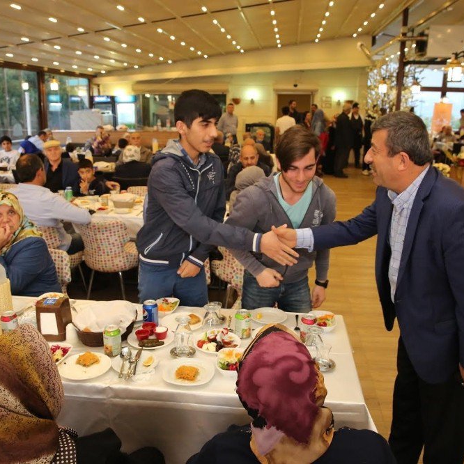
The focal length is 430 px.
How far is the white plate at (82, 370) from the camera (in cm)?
174.2
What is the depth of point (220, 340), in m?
1.970
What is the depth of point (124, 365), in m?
1.817
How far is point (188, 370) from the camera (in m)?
1.733
